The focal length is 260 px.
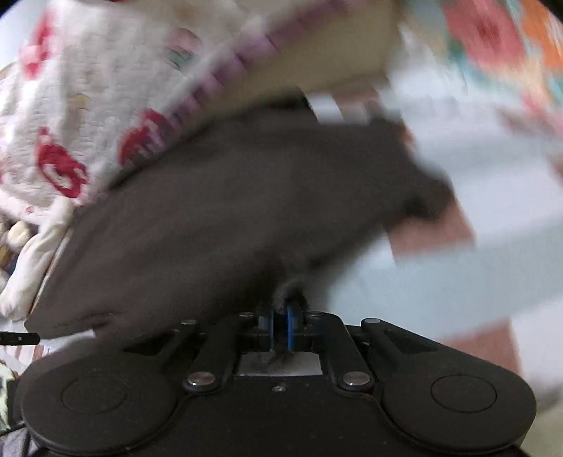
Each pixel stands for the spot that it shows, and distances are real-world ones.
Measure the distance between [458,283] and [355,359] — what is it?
0.437ft

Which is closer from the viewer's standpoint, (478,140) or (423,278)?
(423,278)

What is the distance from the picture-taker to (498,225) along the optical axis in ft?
0.517

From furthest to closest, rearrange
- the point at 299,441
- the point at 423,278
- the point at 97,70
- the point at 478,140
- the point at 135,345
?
the point at 97,70
the point at 478,140
the point at 423,278
the point at 135,345
the point at 299,441

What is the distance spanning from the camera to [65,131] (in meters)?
0.460

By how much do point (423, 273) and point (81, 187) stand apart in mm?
825

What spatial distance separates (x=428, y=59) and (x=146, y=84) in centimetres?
52.1

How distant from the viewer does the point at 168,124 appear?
47.3 cm

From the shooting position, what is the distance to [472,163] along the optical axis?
0.203m

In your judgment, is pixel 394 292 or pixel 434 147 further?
pixel 434 147

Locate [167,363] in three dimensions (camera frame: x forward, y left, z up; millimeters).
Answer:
(63, 30, -33)

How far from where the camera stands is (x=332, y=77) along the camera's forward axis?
1.303ft

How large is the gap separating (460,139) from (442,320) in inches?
8.34

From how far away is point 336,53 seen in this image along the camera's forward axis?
35.6cm

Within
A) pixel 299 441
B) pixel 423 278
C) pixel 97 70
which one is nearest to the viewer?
pixel 299 441

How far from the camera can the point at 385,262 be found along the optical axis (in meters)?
0.186

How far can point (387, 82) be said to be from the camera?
1.205 ft

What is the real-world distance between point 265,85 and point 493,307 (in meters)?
0.465

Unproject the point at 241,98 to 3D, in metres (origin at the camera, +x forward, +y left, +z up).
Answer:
(0.436, 0.068, 0.272)

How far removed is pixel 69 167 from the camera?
1.801 feet

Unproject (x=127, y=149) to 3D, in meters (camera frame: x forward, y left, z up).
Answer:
(0.518, 0.352, 0.222)

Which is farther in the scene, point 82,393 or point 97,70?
point 97,70

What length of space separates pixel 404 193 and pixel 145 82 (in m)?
0.501
